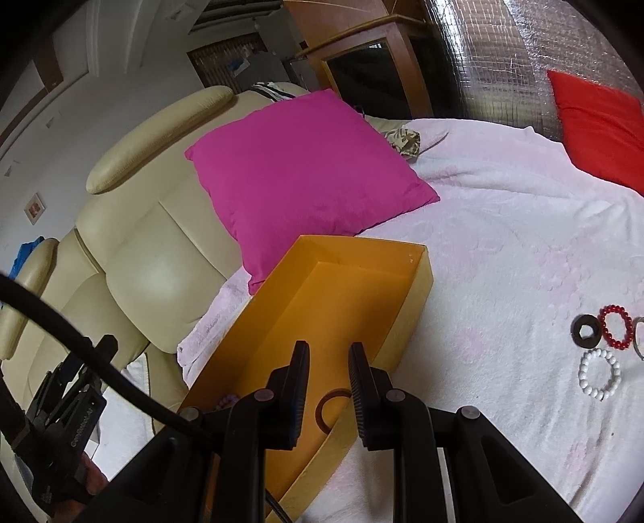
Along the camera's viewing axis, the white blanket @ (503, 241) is 29 cm out.
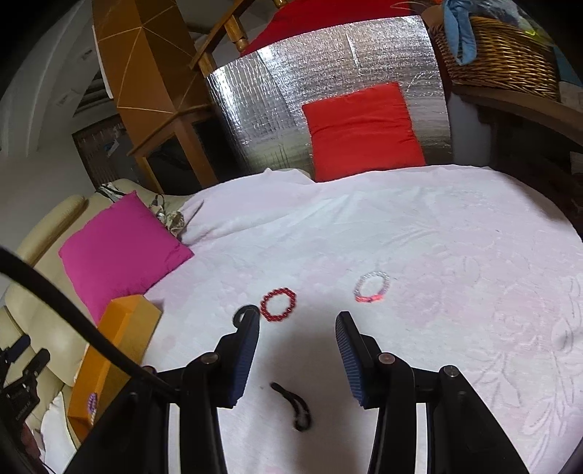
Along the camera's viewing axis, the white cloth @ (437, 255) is 29 cm out.
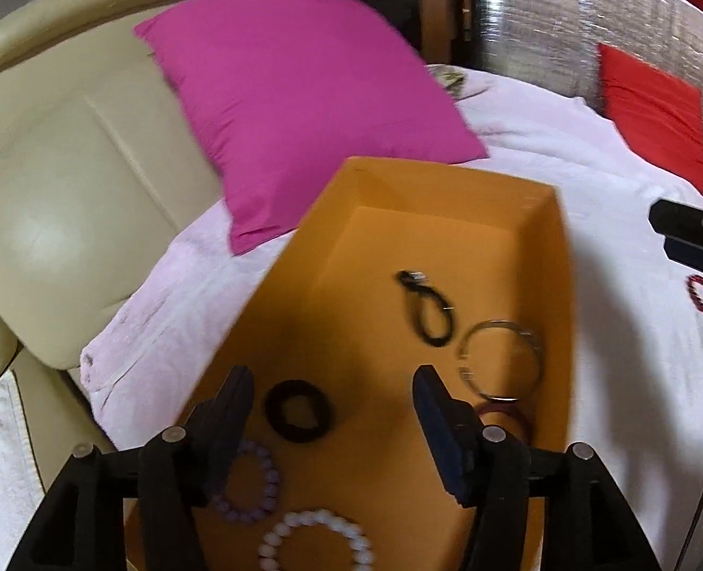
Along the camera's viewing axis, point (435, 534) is 14 cm out.
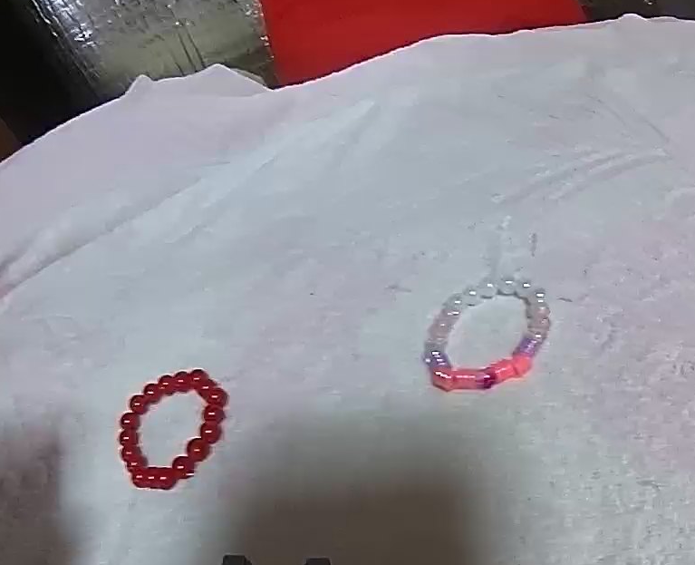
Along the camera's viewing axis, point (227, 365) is 25 cm out.
